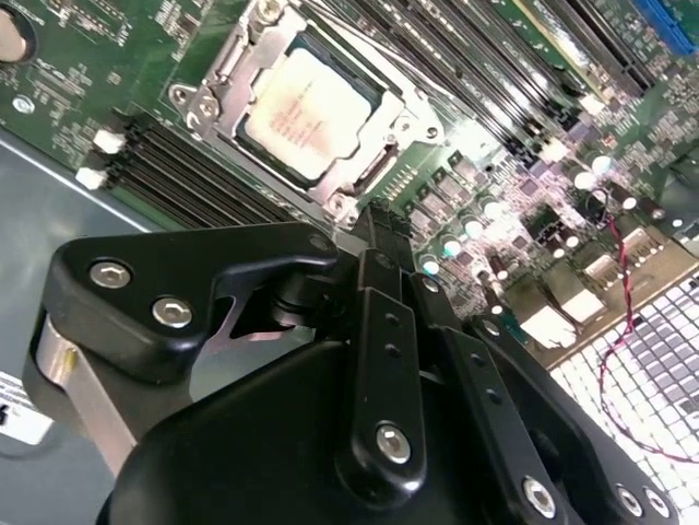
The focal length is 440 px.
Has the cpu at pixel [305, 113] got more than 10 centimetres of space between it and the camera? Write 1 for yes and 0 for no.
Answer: 1
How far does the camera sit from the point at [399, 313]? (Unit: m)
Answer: ~0.095 metres
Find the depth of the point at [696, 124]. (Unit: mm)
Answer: ~185 millimetres
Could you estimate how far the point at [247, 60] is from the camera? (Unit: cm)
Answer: ~17.0 centimetres
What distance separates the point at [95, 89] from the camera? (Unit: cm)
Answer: ~18.3 centimetres
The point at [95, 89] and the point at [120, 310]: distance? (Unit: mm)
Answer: ~159 millimetres
